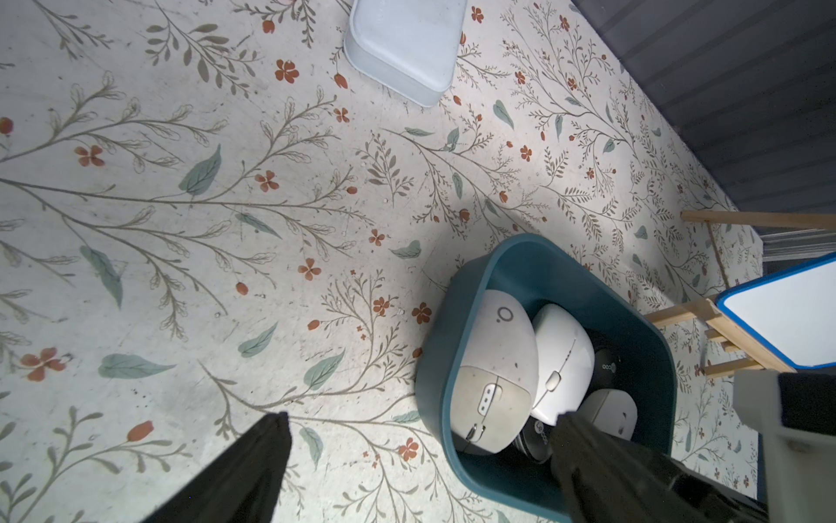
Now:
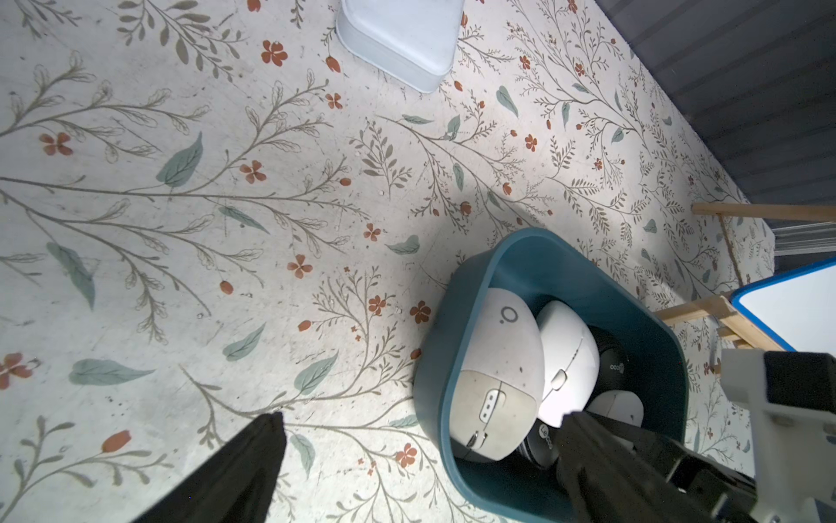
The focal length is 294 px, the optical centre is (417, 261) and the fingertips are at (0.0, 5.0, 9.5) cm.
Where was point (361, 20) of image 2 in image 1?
[367, 40]
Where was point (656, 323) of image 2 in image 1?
[647, 326]
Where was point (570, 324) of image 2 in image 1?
[564, 326]
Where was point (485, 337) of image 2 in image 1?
[482, 335]
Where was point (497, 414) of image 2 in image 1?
[494, 407]
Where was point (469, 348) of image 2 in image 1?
[467, 345]
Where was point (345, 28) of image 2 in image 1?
[351, 48]
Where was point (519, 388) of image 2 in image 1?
[515, 382]
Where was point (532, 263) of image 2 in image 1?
[528, 267]
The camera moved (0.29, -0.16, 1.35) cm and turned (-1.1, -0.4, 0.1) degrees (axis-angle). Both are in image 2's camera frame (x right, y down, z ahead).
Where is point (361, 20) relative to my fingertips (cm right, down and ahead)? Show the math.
Match in image 1: (367, 40)
Lens distortion: small, but non-square pixels can throw off triangulation
Estimated depth: about 19.8 cm
Right of the camera: about -3.8 cm
Down from the camera: about -15.2 cm
From the fingertips = (right, down, depth) - fingertips = (-3.8, -15.2, 19.8) - (0.0, 5.0, 9.5) = (-3.8, -20.2, 10.3) cm
Between the fingers? no
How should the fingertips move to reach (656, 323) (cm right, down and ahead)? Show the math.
Match in image 1: (647, 326)
Lens distortion: small
Corrected for the turn = (647, 326) rotated by (1.1, 0.4, -0.1) degrees = (649, 320)
Shift in x = 649 - 656 = -7 px, too small to triangulate
Estimated depth: about 25.2 cm
Right of the camera: about 20.5 cm
Down from the camera: about 5.0 cm
From the fingertips = (right, down, depth) - fingertips = (20.5, 5.0, 25.2) - (0.0, 5.0, 9.5) = (20.5, 0.0, 15.7) cm
Between the fingers? no
